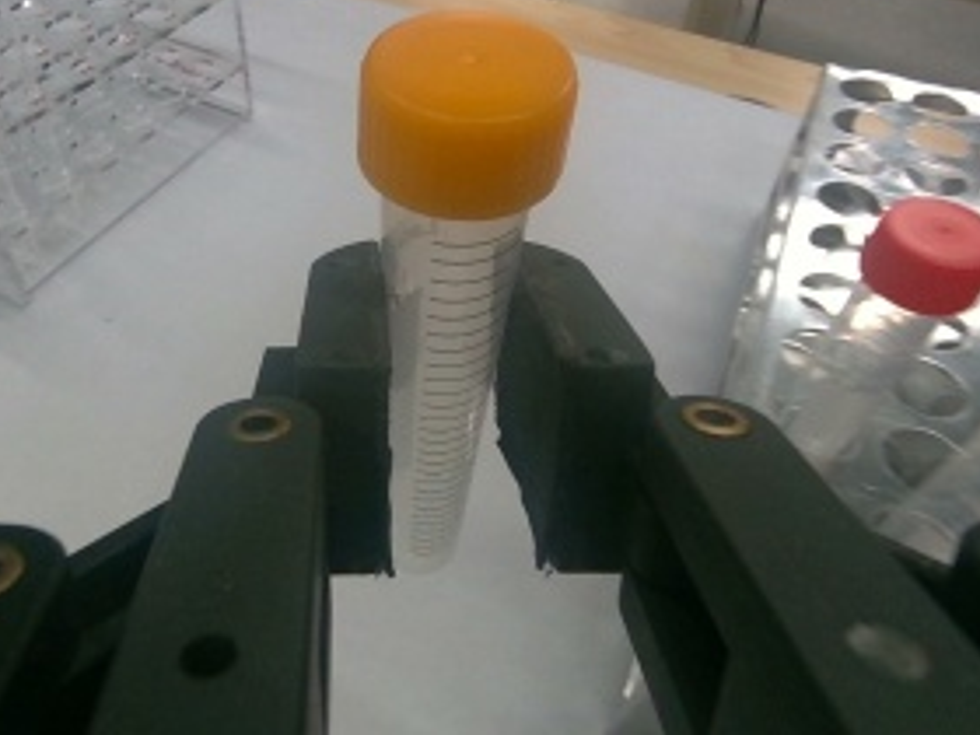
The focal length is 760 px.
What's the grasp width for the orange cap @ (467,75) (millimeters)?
17 mm
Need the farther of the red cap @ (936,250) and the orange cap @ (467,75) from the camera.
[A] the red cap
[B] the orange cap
[A]
